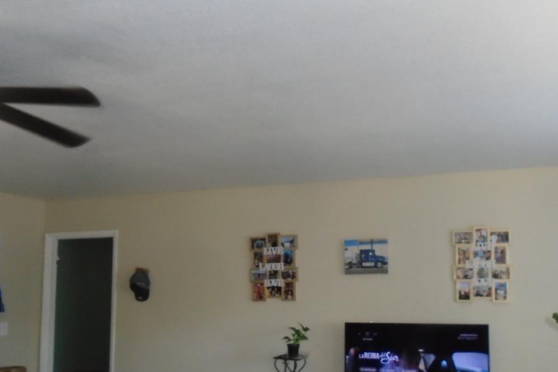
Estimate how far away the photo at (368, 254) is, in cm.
523.2
